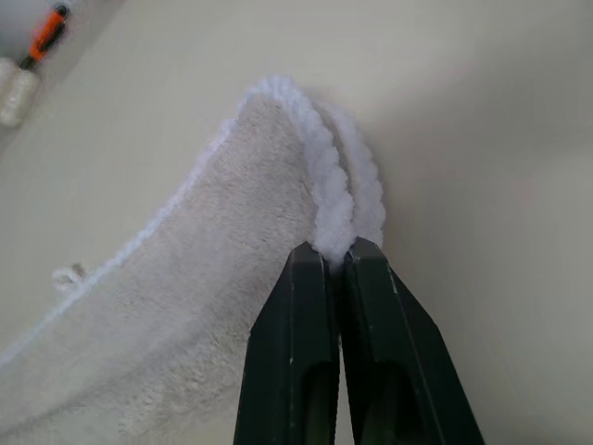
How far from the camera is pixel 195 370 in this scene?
11.5cm

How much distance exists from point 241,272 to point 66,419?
0.142 m

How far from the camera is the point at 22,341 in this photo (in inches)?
9.43

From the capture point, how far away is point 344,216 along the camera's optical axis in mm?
91

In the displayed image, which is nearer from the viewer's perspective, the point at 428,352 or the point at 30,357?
the point at 428,352

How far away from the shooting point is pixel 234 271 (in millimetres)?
123

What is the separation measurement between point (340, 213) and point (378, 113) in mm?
58

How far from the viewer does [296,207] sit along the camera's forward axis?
11.7 centimetres

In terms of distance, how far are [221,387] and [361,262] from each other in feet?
0.206

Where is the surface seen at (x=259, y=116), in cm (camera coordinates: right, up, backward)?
(-1.2, 3.9, -13.6)

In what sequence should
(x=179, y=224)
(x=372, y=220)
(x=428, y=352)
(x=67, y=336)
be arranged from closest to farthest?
(x=428, y=352) < (x=372, y=220) < (x=179, y=224) < (x=67, y=336)

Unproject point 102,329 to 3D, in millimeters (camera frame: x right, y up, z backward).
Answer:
(-97, -55, -184)

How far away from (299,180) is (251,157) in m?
0.023

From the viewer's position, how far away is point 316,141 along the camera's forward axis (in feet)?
0.373

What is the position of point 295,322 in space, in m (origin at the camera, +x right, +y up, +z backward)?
(0.000, -0.017, -0.063)

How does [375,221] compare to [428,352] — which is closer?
[428,352]

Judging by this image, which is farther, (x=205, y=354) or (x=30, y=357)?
(x=30, y=357)

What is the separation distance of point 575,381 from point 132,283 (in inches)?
6.61

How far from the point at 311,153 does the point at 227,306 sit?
56 mm

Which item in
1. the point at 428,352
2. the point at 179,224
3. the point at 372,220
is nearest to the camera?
the point at 428,352

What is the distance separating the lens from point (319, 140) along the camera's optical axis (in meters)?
0.113

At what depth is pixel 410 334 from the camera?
0.062 m

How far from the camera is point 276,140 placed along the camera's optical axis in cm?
12.8
